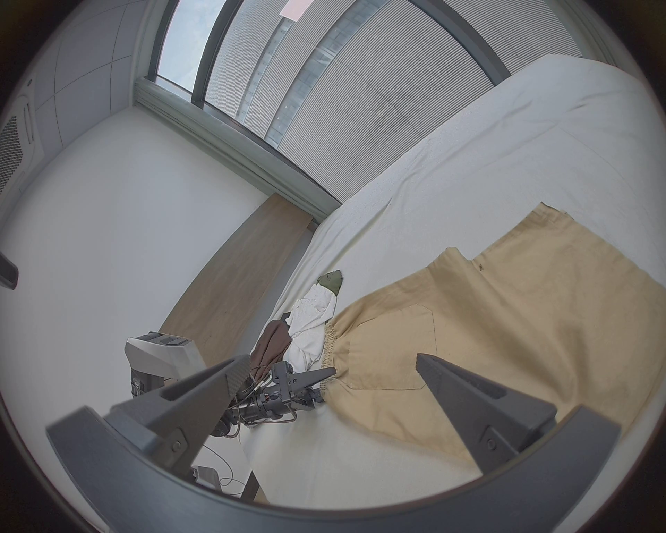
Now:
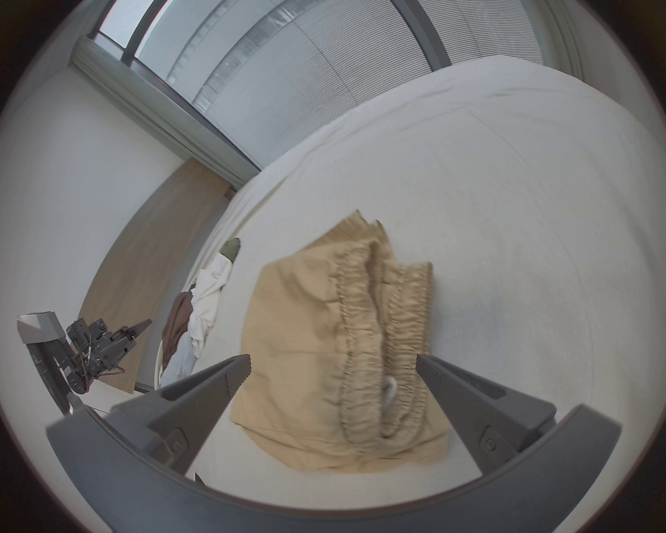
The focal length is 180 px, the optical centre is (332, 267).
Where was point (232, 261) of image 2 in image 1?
[336, 294]
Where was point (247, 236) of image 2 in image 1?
[348, 268]
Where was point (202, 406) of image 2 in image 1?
on the gripper
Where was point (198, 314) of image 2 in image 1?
[301, 346]
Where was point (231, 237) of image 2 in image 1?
[329, 268]
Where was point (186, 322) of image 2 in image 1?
[282, 352]
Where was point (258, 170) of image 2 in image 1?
[339, 203]
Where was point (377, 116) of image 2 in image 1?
[468, 140]
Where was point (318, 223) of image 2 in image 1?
hidden
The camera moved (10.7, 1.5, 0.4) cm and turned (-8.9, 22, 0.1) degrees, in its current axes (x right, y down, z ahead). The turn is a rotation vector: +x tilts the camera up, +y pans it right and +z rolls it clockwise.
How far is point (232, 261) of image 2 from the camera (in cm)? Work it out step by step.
Same point in image 1: (336, 294)
Lens distortion: too large to triangulate
Depth by eye ≈ 49.2 cm
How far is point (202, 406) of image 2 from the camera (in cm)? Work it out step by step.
Same point in image 1: it moves with the camera, so can't triangulate
Depth by eye ≈ 4.7 cm
